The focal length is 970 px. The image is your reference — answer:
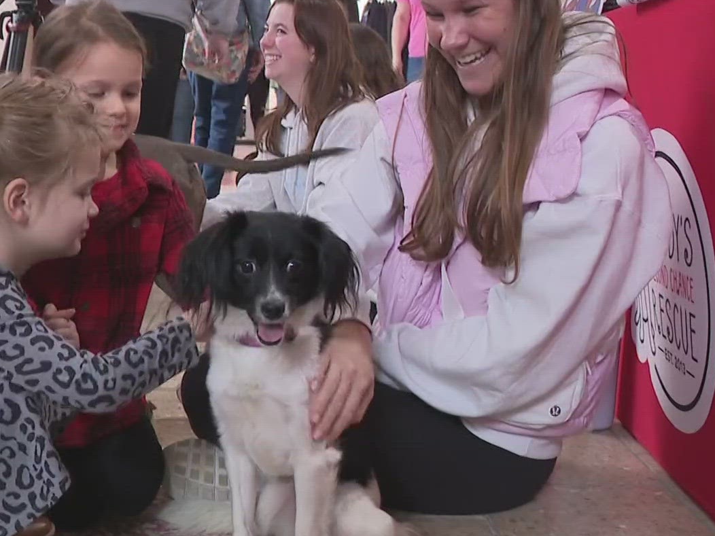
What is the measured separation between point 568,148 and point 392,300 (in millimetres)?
482

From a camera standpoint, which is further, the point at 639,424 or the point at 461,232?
the point at 639,424

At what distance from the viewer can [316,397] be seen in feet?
5.16

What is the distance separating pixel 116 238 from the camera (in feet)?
5.96

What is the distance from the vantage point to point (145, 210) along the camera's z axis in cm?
185

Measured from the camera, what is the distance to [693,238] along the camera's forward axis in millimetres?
1987

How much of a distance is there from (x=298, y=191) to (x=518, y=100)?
1.37 metres

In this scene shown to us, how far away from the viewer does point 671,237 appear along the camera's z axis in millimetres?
2109

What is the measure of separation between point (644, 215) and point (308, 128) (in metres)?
1.48

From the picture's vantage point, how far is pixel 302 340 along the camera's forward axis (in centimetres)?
160

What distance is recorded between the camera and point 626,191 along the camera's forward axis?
67.8 inches

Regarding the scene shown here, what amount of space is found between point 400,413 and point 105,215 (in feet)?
2.24

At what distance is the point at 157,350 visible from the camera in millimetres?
1462

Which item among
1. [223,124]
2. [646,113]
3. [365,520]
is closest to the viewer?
[365,520]

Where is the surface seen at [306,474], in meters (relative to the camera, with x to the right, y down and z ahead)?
(-0.08, 0.34, 1.58)

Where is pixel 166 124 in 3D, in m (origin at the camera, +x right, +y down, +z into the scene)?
(-0.65, -0.49, 3.25)

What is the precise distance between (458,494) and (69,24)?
1.19 metres

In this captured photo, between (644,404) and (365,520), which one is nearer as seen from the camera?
(365,520)

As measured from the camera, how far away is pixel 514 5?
5.60 ft

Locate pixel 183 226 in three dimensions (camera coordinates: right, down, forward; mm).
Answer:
(-354, -84, 1943)

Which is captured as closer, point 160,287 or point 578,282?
point 578,282

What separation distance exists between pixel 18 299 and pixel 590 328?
99 centimetres

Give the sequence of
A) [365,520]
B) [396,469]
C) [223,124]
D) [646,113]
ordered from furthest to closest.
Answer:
[223,124]
[646,113]
[396,469]
[365,520]
